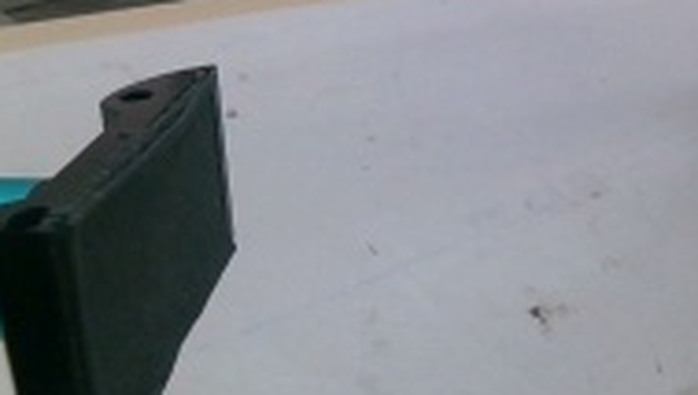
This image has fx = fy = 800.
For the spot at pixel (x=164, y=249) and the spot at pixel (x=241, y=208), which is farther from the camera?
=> the spot at pixel (x=241, y=208)
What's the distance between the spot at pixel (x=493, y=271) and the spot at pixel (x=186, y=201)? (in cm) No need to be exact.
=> around 18cm
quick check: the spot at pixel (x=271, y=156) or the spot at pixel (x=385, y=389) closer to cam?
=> the spot at pixel (x=385, y=389)
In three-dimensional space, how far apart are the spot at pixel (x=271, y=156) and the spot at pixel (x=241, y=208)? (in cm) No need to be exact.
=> around 4cm
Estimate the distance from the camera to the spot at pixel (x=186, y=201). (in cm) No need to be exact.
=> around 9cm
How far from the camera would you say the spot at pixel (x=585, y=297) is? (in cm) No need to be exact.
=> around 25cm
